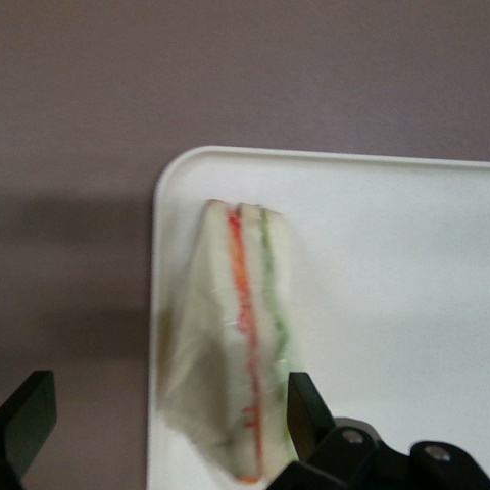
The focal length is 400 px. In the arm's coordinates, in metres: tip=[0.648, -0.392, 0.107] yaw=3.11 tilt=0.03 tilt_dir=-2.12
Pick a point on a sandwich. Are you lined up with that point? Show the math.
Sandwich: pixel (234, 337)
Going straight down, the gripper lands at: (180, 330)
Error right in the image ~ 0.028 m
Error up in the image ~ 0.007 m
Image right, in the arm's axes = (cos(yaw), sin(yaw)) = (cos(3.11), sin(3.11)) = (-1.000, 0.032)
Image up, in the arm's axes = (-sin(yaw), cos(yaw)) = (-0.032, -1.000)
Move = error right * image right + error up * image up = 0.028 * (-1.000, 0.032) + 0.007 * (-0.032, -1.000) = (-0.028, -0.006) m
Target = tip + move = (0.648, -0.392) + (-0.028, -0.006) = (0.620, -0.398) m
Distance to move = sqrt((-0.028)**2 + (-0.006)**2) = 0.029 m
Lined up (within 0.02 m)? 0.029 >= 0.02, so no
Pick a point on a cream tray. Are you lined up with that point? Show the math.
Cream tray: pixel (406, 255)
Going straight down, the gripper lands at: (180, 330)
Error right in the image ~ 0.147 m
Error up in the image ~ 0.034 m
Image right, in the arm's axes = (cos(yaw), sin(yaw)) = (cos(3.11), sin(3.11)) = (-1.000, 0.032)
Image up, in the arm's axes = (-sin(yaw), cos(yaw)) = (-0.032, -1.000)
Move = error right * image right + error up * image up = 0.147 * (-1.000, 0.032) + 0.034 * (-0.032, -1.000) = (-0.148, -0.029) m
Target = tip + move = (0.648, -0.392) + (-0.148, -0.029) = (0.500, -0.421) m
Distance to move = sqrt((-0.148)**2 + (-0.029)**2) = 0.151 m
Lined up (within 0.02 m)? 0.151 >= 0.02, so no
